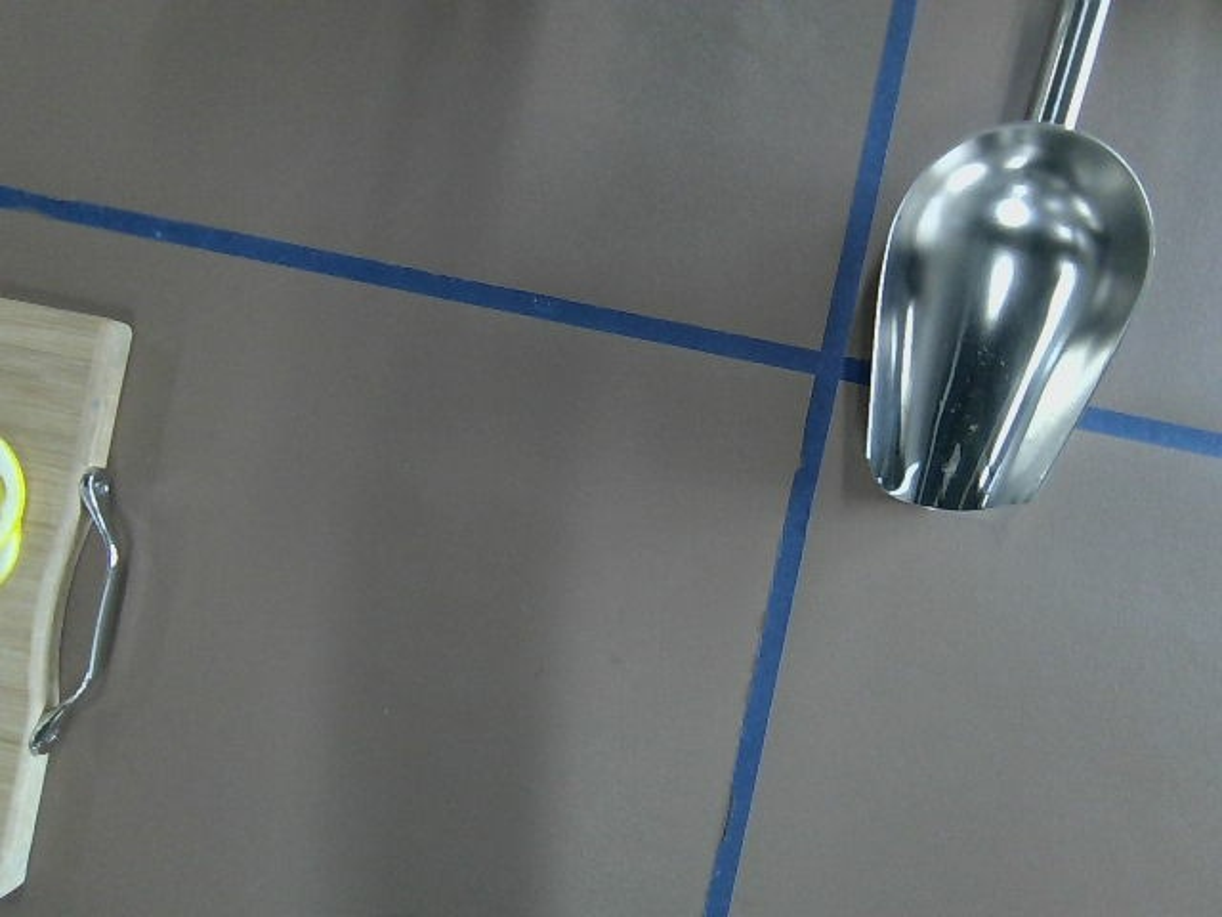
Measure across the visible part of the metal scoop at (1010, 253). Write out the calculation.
Physical span ≈ 9.7 cm
Edge pixels: (899, 204), (1135, 309)
Apparent span = √((1135 − 899)² + (309 − 204)²) = 258 px
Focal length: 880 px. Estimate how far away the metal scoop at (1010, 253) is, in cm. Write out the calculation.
Depth = focal length × physical span ÷ apparent span = 880 × 9.7 ÷ 258 = 33.1 cm
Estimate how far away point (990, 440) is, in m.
0.345
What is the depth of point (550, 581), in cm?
37.0
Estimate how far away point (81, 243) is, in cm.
37.3
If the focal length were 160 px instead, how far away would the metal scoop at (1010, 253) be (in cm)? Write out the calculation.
Depth = focal length × physical span ÷ apparent span = 160 × 9.7 ÷ 258 = 6.0 cm
